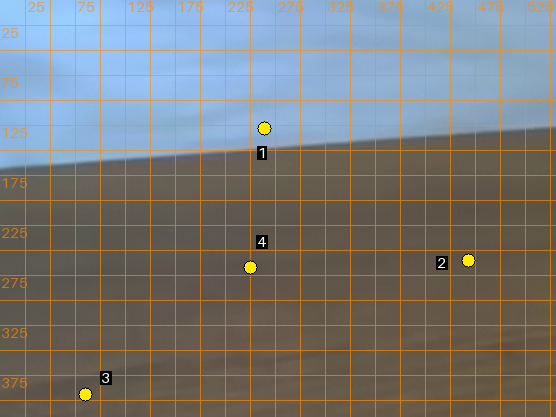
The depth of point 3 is 0.411 metres.
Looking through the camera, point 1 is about 0.645 metres away.
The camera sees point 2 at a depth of 0.495 metres.
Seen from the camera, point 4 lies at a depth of 0.504 metres.
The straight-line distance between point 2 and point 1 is 0.223 metres.
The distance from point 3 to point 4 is 0.138 metres.
